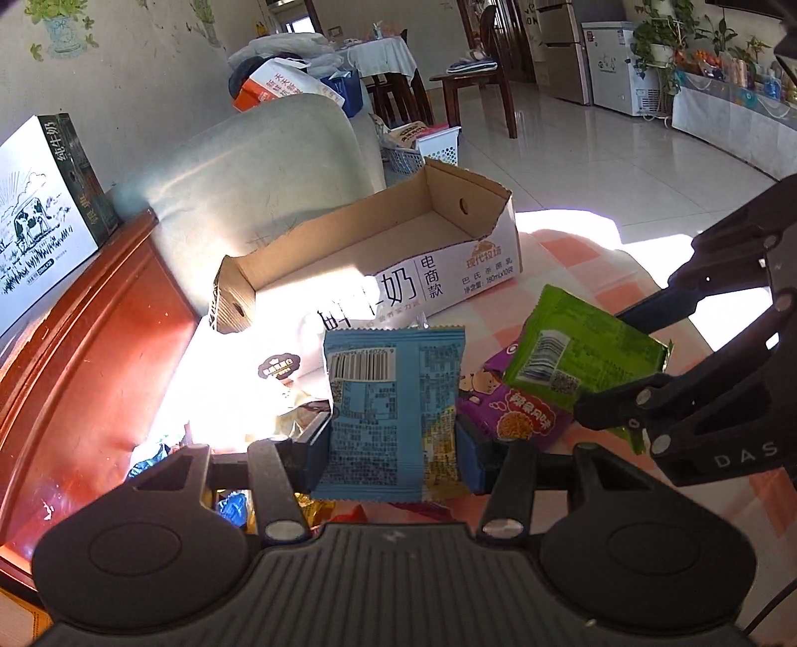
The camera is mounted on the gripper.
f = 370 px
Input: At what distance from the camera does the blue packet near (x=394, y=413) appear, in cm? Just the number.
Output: 14.9
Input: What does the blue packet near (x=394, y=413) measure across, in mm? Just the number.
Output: 50
